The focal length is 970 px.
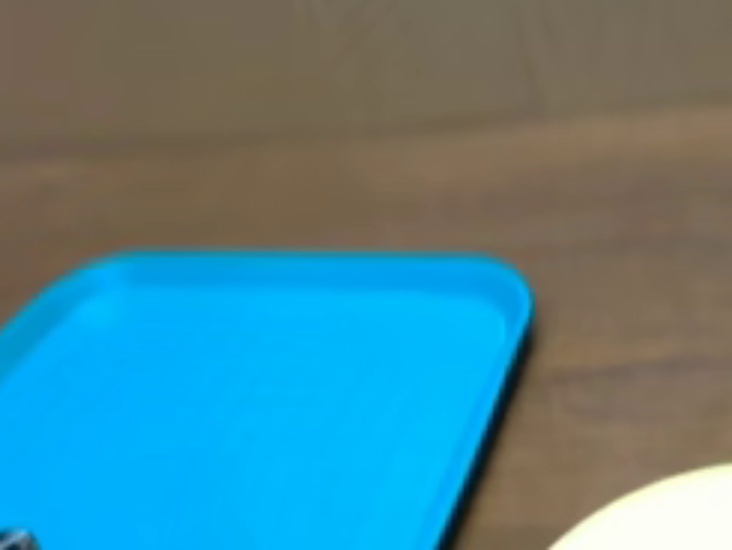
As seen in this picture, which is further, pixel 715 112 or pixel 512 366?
pixel 715 112

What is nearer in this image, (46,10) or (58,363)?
(58,363)

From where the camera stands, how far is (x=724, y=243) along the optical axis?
474mm

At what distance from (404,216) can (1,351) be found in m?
0.233

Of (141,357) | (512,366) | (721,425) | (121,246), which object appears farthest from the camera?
(121,246)

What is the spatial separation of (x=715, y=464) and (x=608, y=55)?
1.090 feet

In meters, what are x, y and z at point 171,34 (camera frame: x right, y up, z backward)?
(-0.138, 0.175, -0.723)

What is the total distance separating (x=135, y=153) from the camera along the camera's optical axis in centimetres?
78.4

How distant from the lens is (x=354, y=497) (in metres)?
0.401

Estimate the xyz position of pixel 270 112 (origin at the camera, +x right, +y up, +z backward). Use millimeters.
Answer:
(-68, 121, -731)

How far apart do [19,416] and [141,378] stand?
0.062 metres

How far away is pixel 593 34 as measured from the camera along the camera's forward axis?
608mm

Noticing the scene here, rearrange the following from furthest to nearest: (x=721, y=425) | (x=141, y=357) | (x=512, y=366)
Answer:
(x=141, y=357) > (x=512, y=366) > (x=721, y=425)

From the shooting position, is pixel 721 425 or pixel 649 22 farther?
pixel 649 22

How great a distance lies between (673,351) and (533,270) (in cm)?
10.3

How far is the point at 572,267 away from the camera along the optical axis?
0.497 meters

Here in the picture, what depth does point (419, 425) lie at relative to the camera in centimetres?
42.5

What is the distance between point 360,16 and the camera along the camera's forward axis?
0.660m

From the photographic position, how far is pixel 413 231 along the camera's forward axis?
1.875 feet

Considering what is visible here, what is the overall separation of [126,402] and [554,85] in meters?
0.336

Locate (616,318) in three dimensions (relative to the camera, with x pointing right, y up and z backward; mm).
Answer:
(120, -21, -451)

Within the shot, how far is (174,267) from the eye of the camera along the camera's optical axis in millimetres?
585

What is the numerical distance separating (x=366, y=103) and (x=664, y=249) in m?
0.283
